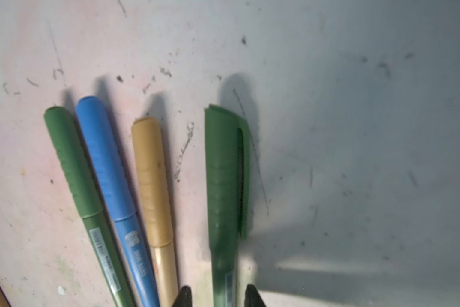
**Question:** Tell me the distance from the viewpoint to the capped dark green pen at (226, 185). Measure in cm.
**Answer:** 7.9

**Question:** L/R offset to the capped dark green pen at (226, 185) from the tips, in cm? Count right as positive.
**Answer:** 0.5

